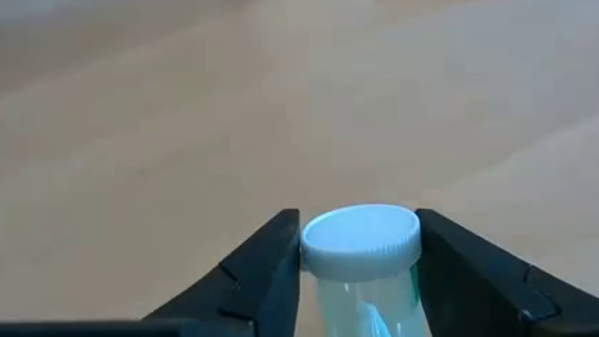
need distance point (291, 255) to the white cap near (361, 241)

1.6 cm

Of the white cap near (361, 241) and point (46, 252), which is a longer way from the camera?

Point (46, 252)

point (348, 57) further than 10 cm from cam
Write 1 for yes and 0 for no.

1

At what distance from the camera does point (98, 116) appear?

22.8 cm

